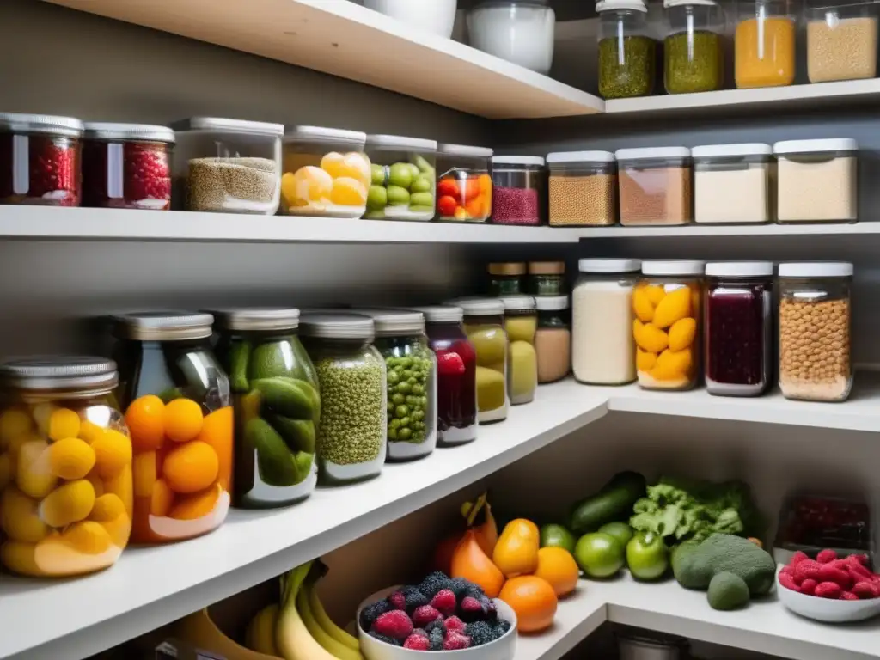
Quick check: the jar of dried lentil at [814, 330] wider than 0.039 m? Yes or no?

Yes

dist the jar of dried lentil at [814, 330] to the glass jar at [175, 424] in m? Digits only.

0.85

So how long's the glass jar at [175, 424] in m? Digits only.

0.19

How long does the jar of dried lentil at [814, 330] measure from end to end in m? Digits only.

0.16

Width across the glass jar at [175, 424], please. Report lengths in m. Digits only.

0.09

